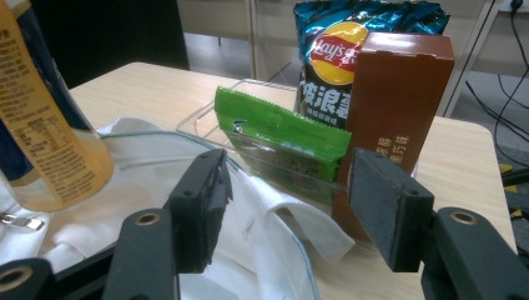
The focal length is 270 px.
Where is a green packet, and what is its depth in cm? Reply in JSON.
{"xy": [292, 148], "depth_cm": 21.5}
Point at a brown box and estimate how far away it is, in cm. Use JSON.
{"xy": [404, 60], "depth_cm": 15.8}
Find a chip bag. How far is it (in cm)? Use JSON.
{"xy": [334, 23], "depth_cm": 25.7}
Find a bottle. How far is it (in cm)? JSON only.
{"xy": [55, 159], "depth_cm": 16.2}
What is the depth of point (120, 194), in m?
0.29
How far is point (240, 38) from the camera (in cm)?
175.6
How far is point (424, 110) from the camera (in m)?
0.17
